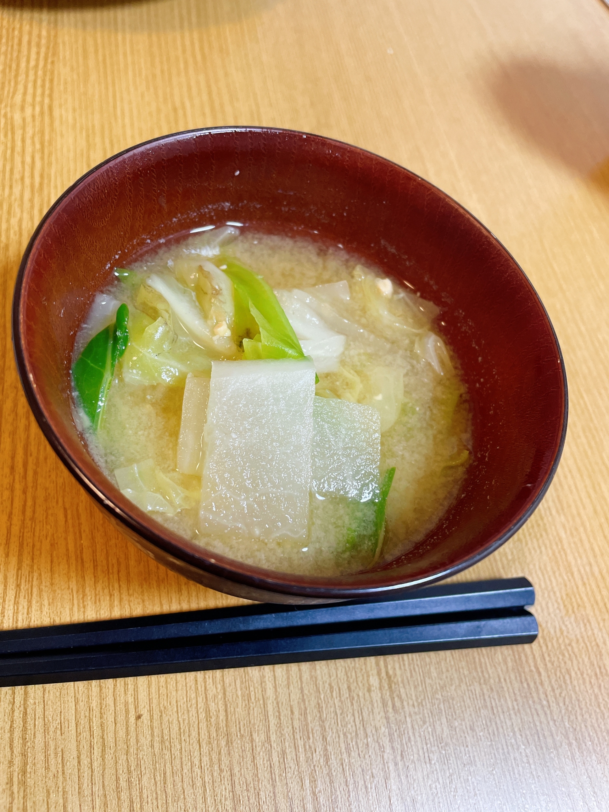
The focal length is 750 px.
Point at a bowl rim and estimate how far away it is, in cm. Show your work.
Location: (226, 563)
Opposite edges: (23, 259), (474, 563)
Apparent size = sqrt((474 - 23)^2 + (563 - 259)^2) = 544 px
True size: about 9.4 cm
Depth = focal length * true size / apparent size = 750 * 9.4 / 544 = 13.0 cm
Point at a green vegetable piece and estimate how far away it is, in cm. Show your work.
Location: (100, 366)
Opposite edges: (85, 413), (121, 304)
Apparent size = sqrt((121 - 85)^2 + (413 - 304)^2) = 115 px
True size: about 2.6 cm
Depth = focal length * true size / apparent size = 750 * 2.6 / 115 = 17.0 cm
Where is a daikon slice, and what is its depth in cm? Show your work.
Location: (259, 448)
Opposite edges: (251, 537), (265, 360)
Apparent size = sqrt((265 - 251)^2 + (537 - 360)^2) = 178 px
True size: about 3.8 cm
Depth = focal length * true size / apparent size = 750 * 3.8 / 178 = 16.0 cm
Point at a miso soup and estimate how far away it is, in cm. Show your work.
Location: (273, 401)
Opposite edges: (85, 320), (458, 482)
Apparent size = sqrt((458 - 85)^2 + (482 - 320)^2) = 407 px
True size: about 9.4 cm
Depth = focal length * true size / apparent size = 750 * 9.4 / 407 = 17.3 cm
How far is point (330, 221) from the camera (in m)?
0.202
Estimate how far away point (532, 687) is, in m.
0.163
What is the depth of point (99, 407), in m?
0.167
